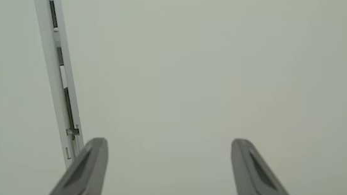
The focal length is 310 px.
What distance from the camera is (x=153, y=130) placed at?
0.82m

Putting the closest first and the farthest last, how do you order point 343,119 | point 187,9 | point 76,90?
point 343,119 → point 187,9 → point 76,90

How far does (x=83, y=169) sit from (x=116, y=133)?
0.78 metres

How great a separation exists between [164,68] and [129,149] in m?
0.25

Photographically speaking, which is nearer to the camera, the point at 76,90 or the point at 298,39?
the point at 298,39

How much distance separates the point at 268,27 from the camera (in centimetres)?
69.4

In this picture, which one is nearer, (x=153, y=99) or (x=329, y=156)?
(x=329, y=156)

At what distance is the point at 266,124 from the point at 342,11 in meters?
0.28

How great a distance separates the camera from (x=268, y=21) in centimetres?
69.3

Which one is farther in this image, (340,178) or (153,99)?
(153,99)

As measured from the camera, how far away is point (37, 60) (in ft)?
2.53

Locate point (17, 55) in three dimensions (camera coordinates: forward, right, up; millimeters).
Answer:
(722, -367, 101)

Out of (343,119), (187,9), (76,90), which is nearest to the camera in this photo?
(343,119)

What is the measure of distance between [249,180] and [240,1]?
676mm

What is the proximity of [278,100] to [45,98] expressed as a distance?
1.886 ft

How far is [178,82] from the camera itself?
77.5 cm

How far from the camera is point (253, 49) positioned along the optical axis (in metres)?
0.71

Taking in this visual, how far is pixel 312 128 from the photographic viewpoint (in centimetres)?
69.3

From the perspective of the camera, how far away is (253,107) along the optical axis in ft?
2.38

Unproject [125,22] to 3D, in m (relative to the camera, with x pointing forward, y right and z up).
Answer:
(0.798, -0.120, 0.188)

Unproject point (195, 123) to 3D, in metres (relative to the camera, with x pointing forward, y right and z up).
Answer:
(0.777, 0.056, -0.066)

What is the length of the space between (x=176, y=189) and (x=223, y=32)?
424 mm

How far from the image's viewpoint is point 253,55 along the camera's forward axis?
0.71 meters
